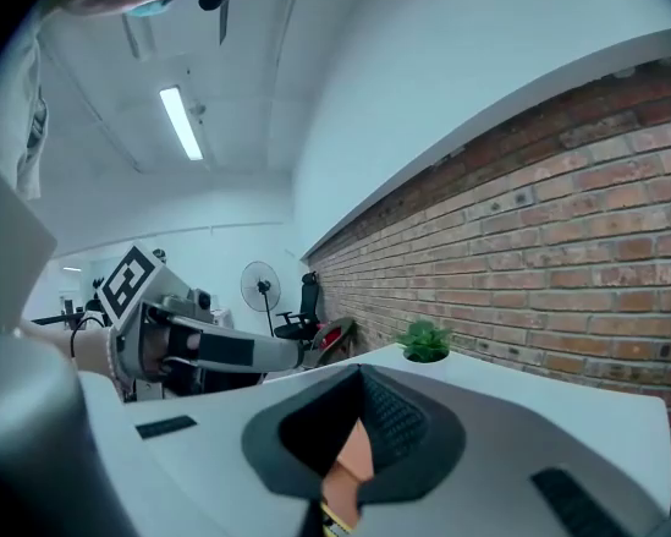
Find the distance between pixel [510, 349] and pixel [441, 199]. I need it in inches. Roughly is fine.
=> around 24 inches
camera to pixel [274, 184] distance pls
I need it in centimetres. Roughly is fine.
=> around 327 centimetres
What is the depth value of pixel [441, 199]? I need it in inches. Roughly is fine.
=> around 25 inches
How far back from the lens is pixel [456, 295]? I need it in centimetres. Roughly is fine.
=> around 62 centimetres
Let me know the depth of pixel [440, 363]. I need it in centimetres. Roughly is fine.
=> around 32 centimetres
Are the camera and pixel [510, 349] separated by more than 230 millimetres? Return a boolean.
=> true
